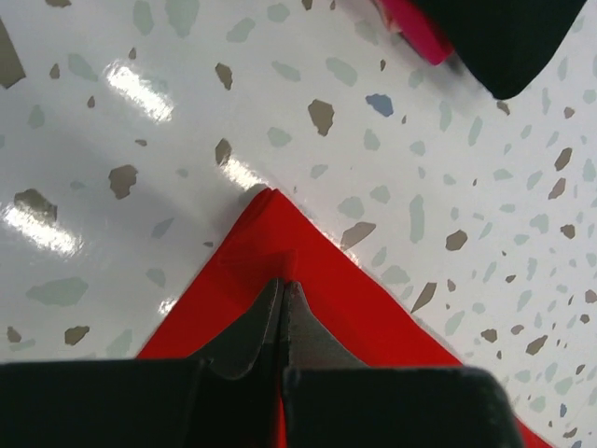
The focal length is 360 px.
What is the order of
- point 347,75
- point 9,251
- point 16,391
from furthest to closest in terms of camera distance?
point 347,75, point 9,251, point 16,391

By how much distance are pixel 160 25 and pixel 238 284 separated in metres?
0.133

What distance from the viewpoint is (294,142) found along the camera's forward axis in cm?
20.0

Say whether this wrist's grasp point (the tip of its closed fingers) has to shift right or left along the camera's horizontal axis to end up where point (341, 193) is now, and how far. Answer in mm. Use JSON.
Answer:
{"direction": "right", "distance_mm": 30}

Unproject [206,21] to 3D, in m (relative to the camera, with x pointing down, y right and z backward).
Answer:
(-0.099, -0.047, -0.174)

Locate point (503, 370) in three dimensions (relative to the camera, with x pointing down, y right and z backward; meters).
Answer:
(0.119, 0.165, -0.298)

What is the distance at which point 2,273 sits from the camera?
0.541 feet

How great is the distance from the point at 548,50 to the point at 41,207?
0.260 metres

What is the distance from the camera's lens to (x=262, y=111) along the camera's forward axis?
0.627 feet

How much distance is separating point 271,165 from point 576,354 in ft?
1.094

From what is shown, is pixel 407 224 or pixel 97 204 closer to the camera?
pixel 97 204

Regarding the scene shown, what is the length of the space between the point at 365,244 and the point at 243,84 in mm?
117

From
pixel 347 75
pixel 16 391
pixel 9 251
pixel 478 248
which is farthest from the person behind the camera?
pixel 478 248

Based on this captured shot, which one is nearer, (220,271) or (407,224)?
(220,271)

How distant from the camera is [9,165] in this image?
15.8cm

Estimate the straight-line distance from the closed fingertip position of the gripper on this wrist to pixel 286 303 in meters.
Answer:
0.035

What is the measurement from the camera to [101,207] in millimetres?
174

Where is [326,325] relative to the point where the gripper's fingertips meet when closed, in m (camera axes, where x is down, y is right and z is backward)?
(0.037, 0.022, -0.080)

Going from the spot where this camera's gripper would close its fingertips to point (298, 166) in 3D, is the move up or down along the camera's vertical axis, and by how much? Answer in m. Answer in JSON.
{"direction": "up", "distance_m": 0.058}

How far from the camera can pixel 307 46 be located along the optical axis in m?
0.193

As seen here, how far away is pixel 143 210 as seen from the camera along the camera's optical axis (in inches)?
7.10

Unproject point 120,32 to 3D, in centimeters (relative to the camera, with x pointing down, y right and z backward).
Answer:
(-8.8, -8.3, -16.3)

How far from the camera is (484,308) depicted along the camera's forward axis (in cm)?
27.7

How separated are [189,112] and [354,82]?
0.092 m

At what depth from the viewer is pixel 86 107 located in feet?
0.537

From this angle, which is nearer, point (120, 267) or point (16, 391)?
point (16, 391)

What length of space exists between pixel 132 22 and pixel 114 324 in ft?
0.479
